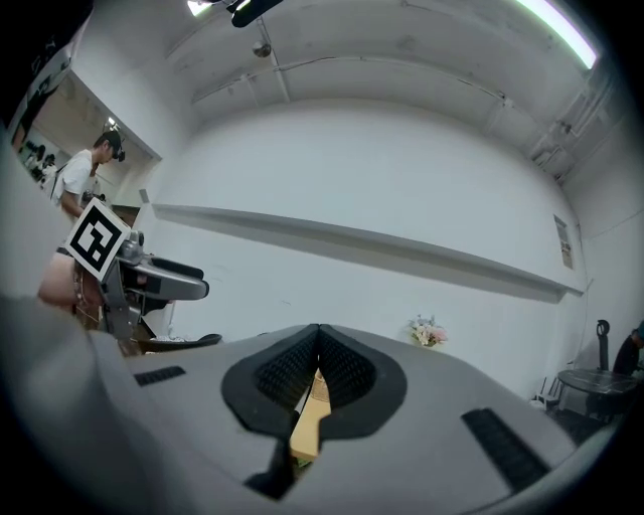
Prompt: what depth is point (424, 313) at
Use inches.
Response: 31.2 inches.

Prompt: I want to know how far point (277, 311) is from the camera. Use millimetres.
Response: 913 millimetres.

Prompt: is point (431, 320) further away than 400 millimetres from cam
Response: Yes.

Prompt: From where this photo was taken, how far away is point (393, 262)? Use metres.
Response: 0.904 metres.

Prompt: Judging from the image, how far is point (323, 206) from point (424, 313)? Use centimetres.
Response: 89.5 centimetres.

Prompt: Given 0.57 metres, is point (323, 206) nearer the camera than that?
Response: No.

